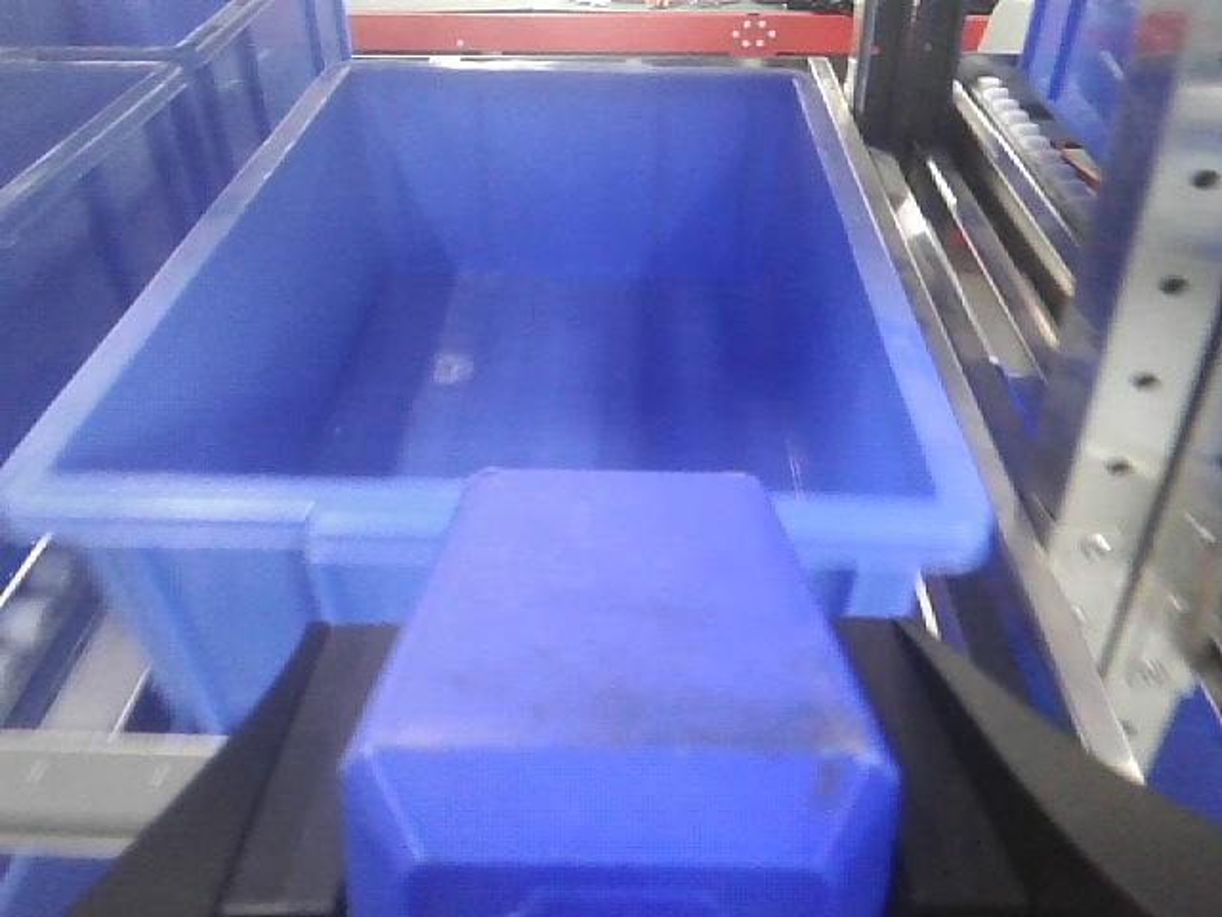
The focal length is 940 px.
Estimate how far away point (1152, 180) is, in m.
0.40
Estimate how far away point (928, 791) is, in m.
0.08
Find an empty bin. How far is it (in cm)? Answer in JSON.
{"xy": [115, 480], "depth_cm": 34.5}
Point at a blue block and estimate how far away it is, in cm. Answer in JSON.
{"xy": [621, 669], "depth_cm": 7.8}
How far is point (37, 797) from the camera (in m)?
0.43
